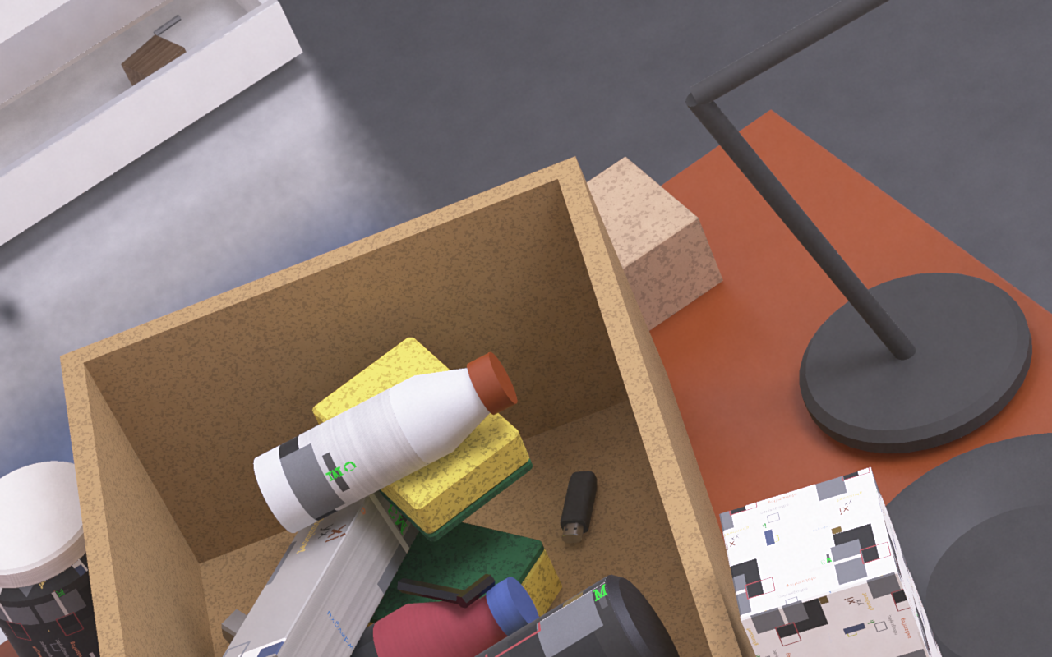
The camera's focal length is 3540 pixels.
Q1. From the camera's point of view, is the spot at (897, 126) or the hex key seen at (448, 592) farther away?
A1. the spot at (897, 126)

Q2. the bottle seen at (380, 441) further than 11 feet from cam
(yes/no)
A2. no

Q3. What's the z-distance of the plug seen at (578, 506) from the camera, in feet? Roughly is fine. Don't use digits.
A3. six feet

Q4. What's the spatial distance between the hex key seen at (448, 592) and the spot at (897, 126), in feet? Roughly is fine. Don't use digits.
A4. five feet

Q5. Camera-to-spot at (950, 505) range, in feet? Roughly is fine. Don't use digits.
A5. six feet

